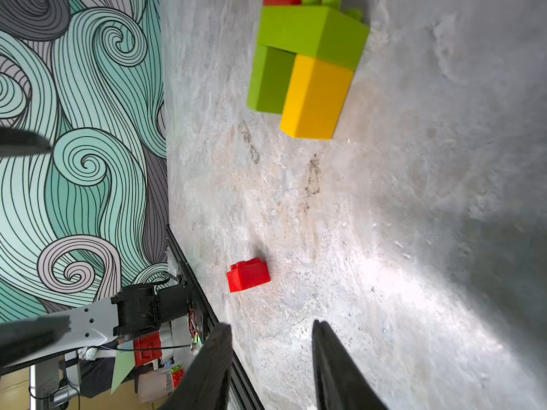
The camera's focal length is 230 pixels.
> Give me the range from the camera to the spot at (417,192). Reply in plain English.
The camera's distance to the spot at (417,192) comes out to 0.106 metres.
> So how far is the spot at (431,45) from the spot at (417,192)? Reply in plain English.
Between the spot at (431,45) and the spot at (417,192), the distance is 0.057 metres.
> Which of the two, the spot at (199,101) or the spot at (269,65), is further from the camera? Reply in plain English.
From the camera's viewpoint, the farther of the spot at (199,101) and the spot at (269,65) is the spot at (199,101).
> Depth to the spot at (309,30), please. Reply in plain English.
The spot at (309,30) is at a depth of 0.114 metres.
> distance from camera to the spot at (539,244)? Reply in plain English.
The range from the camera to the spot at (539,244) is 0.078 metres.
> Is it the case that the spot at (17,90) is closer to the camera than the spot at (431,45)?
No
